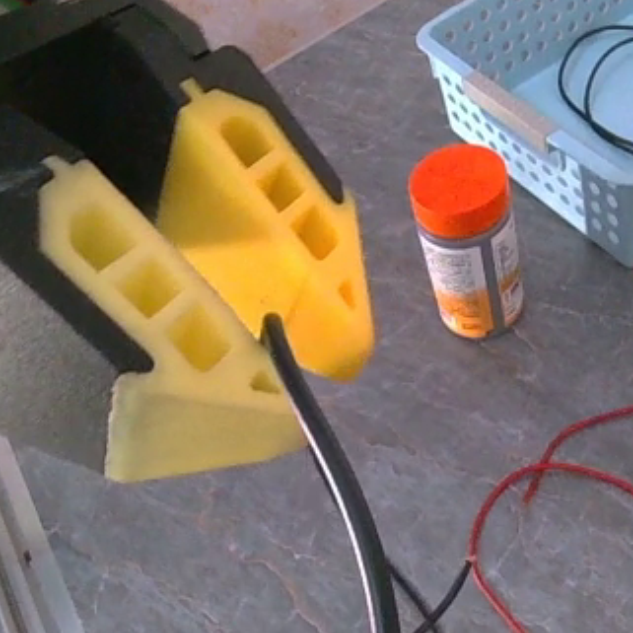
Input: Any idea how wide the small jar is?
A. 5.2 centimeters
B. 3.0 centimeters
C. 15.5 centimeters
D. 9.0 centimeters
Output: A
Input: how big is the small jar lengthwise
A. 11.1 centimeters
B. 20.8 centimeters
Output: A
